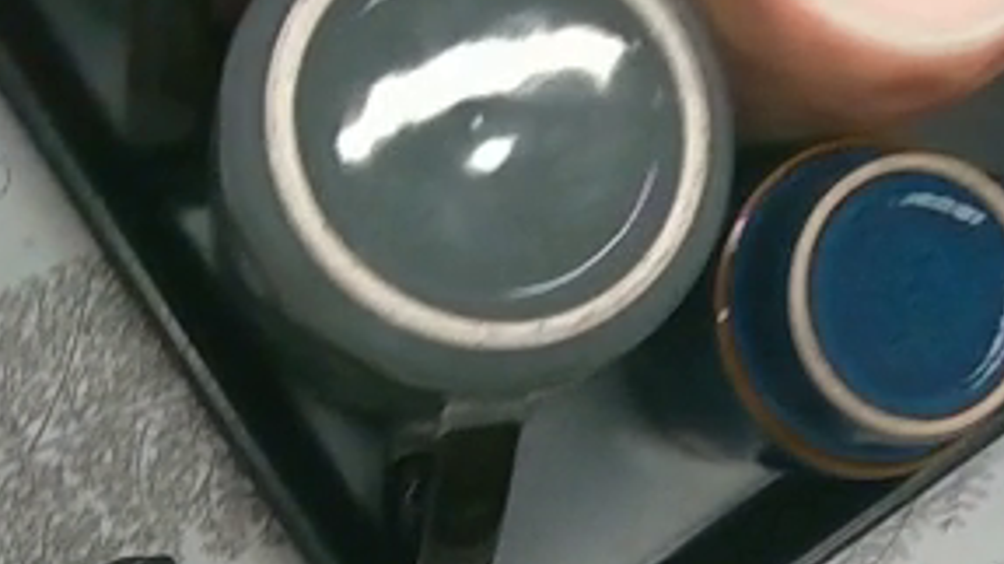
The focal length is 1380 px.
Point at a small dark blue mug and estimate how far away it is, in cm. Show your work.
Position in the image: (869, 313)
Endpoints: (766, 461), (972, 165)
Size in the image = sqrt((972 - 766)^2 + (461 - 165)^2) = 361 px
Actual size ≈ 6.5 cm
Depth = focal length * actual size / size in the image = 1380 * 6.5 / 361 = 24.8 cm
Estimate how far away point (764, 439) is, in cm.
26.0
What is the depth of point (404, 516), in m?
0.29
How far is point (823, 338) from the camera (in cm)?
23.9
